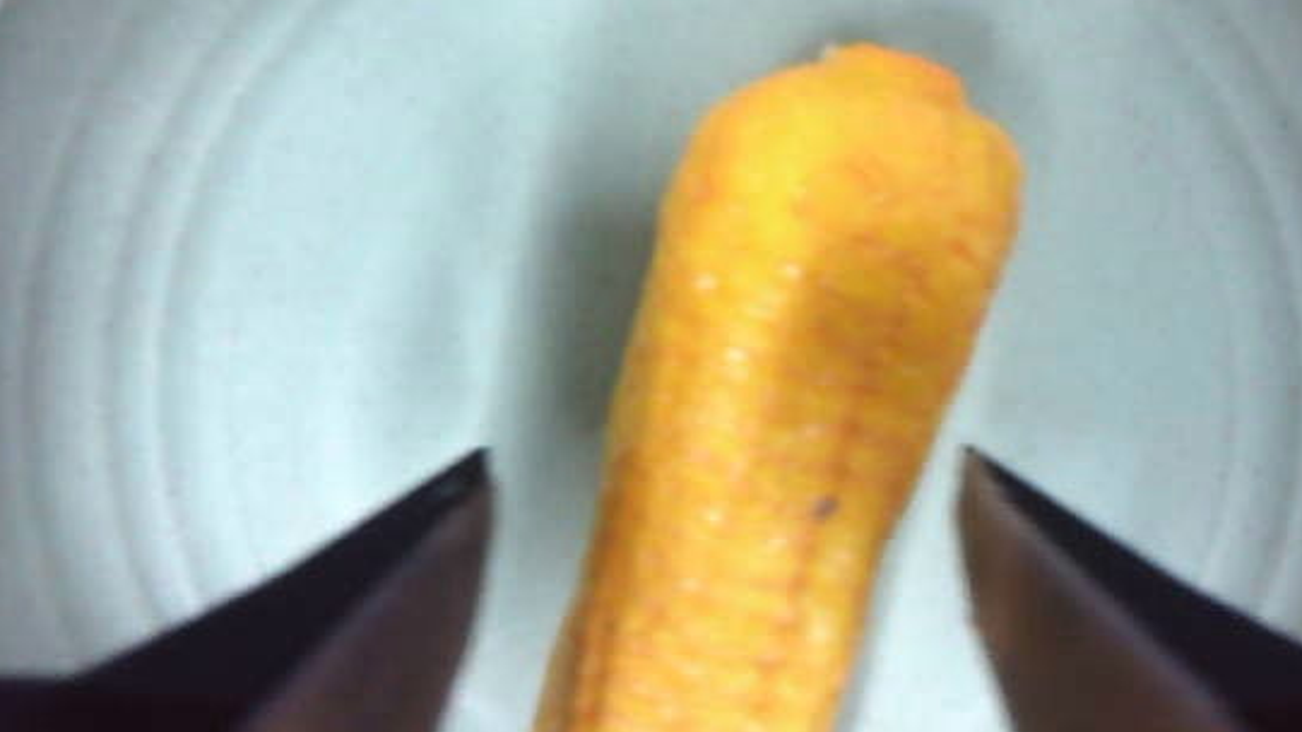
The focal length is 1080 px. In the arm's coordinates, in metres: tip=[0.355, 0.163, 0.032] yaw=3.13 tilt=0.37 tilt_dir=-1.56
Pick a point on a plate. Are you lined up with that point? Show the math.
Plate: pixel (338, 63)
Spot straight below the gripper: (728, 476)
Error right in the image ~ -0.052 m
Error up in the image ~ 0.052 m
Image right, in the arm's axes = (cos(yaw), sin(yaw)) = (cos(3.13), sin(3.13)) = (-1.000, 0.012)
Image up, in the arm's axes = (-sin(yaw), cos(yaw)) = (-0.012, -1.000)
Move = error right * image right + error up * image up = -0.052 * (-1.000, 0.012) + 0.052 * (-0.012, -1.000) = (0.051, -0.053) m
New position = tip + move = (0.355, 0.163) + (0.051, -0.053) = (0.406, 0.110) m
Distance to move = sqrt(0.051**2 + (-0.053)**2) = 0.074 m
Lined up (within 0.02 m)? 0.074 >= 0.02, so no
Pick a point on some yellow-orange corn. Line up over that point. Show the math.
Yellow-orange corn: pixel (841, 208)
Spot straight below the gripper: (728, 476)
Error right in the image ~ 0.012 m
Error up in the image ~ 0.032 m
Image right, in the arm's axes = (cos(yaw), sin(yaw)) = (cos(3.13), sin(3.13)) = (-1.000, 0.012)
Image up, in the arm's axes = (-sin(yaw), cos(yaw)) = (-0.012, -1.000)
Move = error right * image right + error up * image up = 0.012 * (-1.000, 0.012) + 0.032 * (-0.012, -1.000) = (-0.012, -0.032) m
New position = tip + move = (0.355, 0.163) + (-0.012, -0.032) = (0.343, 0.131) m
Distance to move = sqrt((-0.012)**2 + (-0.032)**2) = 0.034 m
Lined up before the move (within 0.02 m)? 0.034 >= 0.02, so no
